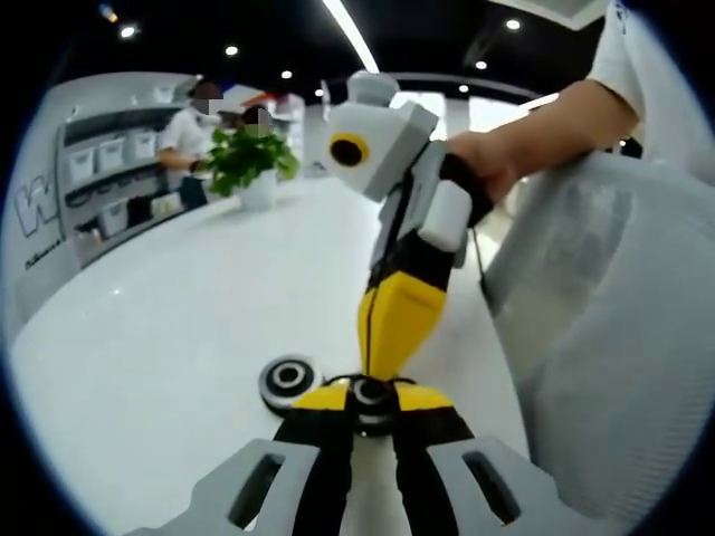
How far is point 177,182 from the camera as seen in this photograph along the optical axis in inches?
78.82

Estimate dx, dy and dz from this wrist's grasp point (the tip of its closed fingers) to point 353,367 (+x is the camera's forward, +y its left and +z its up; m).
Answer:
(0.044, 0.012, -0.008)

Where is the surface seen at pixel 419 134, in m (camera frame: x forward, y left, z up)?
(0.122, -0.032, 0.083)

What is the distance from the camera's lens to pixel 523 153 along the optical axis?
155mm

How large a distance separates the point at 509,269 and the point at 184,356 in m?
0.341

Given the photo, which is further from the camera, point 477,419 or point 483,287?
point 483,287

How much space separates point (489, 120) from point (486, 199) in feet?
18.308

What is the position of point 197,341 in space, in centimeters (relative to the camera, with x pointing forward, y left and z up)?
(17.6, 15.8, -6.3)

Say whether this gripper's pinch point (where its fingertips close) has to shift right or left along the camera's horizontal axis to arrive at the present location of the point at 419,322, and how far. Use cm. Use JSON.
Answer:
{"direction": "right", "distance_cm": 2.0}

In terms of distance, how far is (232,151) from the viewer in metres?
0.574

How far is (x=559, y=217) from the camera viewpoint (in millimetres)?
175

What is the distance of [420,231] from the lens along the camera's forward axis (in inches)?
4.05

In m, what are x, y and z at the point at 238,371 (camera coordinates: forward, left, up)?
(0.152, 0.097, -0.074)

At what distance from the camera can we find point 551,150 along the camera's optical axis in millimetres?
147

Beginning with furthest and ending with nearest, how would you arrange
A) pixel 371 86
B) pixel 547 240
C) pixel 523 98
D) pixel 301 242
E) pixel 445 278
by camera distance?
pixel 523 98 → pixel 301 242 → pixel 547 240 → pixel 371 86 → pixel 445 278

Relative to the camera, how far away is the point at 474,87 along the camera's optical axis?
11.527 ft

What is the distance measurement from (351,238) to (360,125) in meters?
0.282

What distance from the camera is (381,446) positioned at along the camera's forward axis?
106 mm

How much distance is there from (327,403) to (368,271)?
0.212 metres

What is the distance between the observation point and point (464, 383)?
0.461 ft

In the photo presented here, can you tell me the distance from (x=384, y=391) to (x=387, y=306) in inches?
2.20

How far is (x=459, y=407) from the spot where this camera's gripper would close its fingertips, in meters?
0.062

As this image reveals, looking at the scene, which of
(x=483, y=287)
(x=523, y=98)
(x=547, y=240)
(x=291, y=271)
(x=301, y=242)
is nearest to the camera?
(x=547, y=240)

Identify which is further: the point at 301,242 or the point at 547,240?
the point at 301,242

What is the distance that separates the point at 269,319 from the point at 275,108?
4211mm

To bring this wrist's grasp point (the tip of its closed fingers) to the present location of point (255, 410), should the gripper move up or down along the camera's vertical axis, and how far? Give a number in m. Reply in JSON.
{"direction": "down", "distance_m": 0.030}
